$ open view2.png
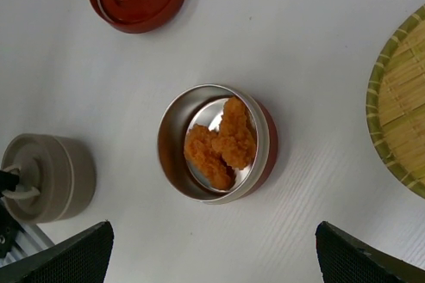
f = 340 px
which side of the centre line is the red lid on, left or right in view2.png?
Left
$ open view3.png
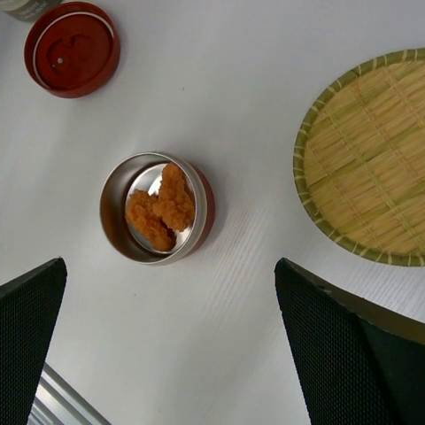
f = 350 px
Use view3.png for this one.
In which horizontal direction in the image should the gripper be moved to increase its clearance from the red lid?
Right
